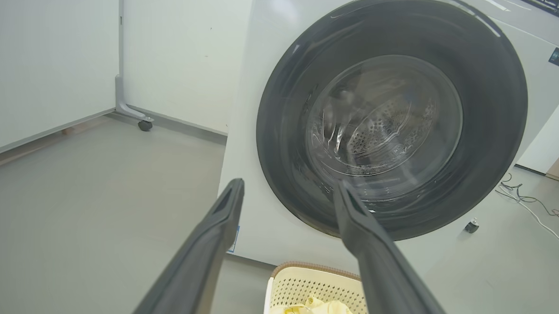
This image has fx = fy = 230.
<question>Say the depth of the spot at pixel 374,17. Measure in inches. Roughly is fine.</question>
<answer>14 in, roughly.</answer>
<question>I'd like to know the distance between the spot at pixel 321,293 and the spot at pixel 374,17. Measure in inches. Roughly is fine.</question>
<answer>About 23 in.</answer>
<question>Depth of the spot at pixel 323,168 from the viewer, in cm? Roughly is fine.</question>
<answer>Roughly 52 cm.</answer>
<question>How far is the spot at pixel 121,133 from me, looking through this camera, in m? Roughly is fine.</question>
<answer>I'd say 1.10 m.</answer>
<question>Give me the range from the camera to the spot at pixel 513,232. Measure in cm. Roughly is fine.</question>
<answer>Depth: 126 cm.</answer>
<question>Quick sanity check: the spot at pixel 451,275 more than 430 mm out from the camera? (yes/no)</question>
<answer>yes</answer>
